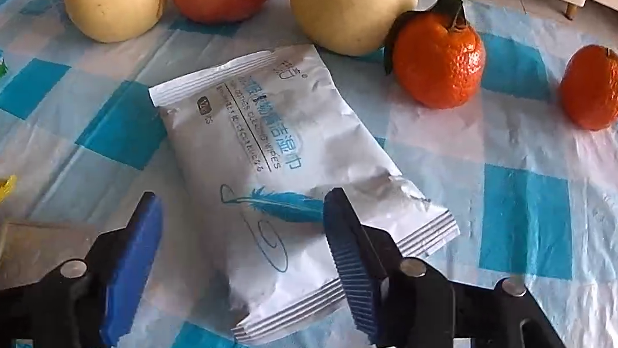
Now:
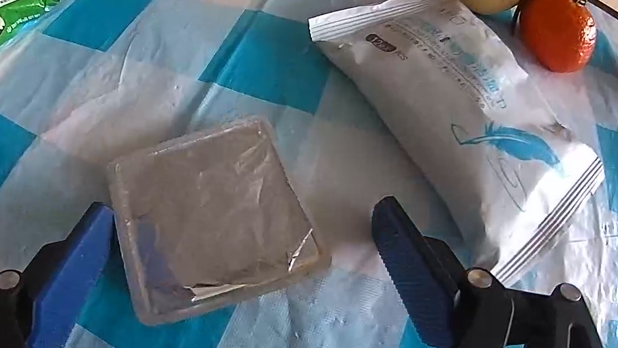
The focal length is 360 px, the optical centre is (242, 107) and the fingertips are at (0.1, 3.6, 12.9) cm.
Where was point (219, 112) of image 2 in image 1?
[77, 170]
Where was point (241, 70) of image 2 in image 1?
[103, 133]
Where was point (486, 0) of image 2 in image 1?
[344, 44]
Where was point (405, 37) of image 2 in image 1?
[223, 99]
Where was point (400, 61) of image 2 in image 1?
[204, 125]
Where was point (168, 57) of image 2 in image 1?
[59, 125]
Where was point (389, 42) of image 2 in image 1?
[211, 104]
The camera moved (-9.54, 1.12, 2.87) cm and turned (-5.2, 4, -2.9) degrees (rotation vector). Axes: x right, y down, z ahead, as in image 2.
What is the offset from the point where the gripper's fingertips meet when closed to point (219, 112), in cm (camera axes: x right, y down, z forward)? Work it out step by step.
In image 1: (77, 170)
Lens distortion: too large to triangulate
Depth by eye ≈ 15.0 cm
Right of the camera = (x - centre x) · depth / focal length = (219 - 242) · 15.0 / 360 = -1.0 cm
Down from the camera = (y - centre y) · depth / focal length = (112 - 107) · 15.0 / 360 = 0.2 cm
Offset = (right, down, depth) - fingertips = (-1.0, 0.2, 15.0) - (0.1, 3.6, 12.9) = (-1.1, -3.4, 2.1) cm
Between the fingers? no
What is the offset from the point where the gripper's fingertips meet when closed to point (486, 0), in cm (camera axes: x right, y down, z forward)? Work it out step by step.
In image 1: (344, 44)
Lens distortion: too large to triangulate
Depth by eye ≈ 16.9 cm
Right of the camera ≈ 14.4 cm
Down from the camera ≈ -6.2 cm
Offset = (right, down, depth) - fingertips = (14.4, -6.2, 16.9) - (0.1, 3.6, 12.9) = (14.3, -9.8, 4.0) cm
Between the fingers? no
